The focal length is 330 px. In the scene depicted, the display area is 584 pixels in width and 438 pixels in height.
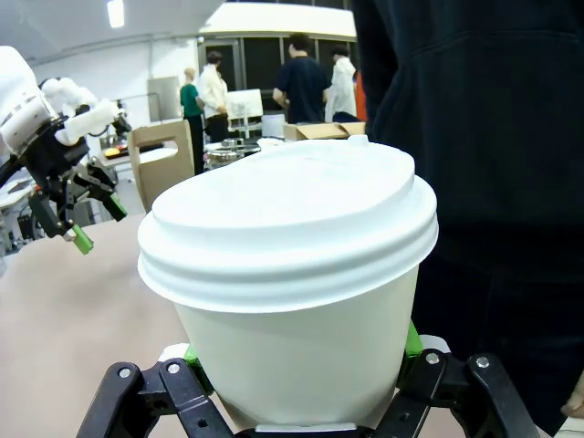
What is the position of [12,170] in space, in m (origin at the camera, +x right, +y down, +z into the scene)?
(-0.356, -0.070, 0.309)

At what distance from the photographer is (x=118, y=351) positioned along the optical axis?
0.325 meters

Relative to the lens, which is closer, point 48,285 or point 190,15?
point 48,285

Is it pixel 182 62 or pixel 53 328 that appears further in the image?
pixel 182 62

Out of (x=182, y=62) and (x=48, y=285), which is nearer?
(x=48, y=285)

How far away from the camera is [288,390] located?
0.079m

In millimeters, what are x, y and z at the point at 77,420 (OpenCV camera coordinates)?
(-204, 185, 227)

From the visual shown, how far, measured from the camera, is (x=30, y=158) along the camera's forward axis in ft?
1.055

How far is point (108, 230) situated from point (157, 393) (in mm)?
728

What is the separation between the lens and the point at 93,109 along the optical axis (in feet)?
1.100

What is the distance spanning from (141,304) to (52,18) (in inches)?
173.00

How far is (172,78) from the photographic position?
543.4cm

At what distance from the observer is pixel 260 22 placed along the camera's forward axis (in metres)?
5.564

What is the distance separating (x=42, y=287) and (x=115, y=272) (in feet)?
0.492

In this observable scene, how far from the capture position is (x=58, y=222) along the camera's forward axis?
0.336 meters

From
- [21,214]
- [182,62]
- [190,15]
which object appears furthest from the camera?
[182,62]

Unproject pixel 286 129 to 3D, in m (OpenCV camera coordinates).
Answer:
(-0.037, -0.570, 1.911)

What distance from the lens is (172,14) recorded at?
406.5 centimetres

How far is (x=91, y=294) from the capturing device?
0.442 m

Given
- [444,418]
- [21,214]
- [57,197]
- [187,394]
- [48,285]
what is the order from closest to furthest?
1. [187,394]
2. [444,418]
3. [57,197]
4. [48,285]
5. [21,214]

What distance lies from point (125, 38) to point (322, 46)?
3.941m

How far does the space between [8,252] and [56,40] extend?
12.940 ft

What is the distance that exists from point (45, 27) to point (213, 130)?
2.854m
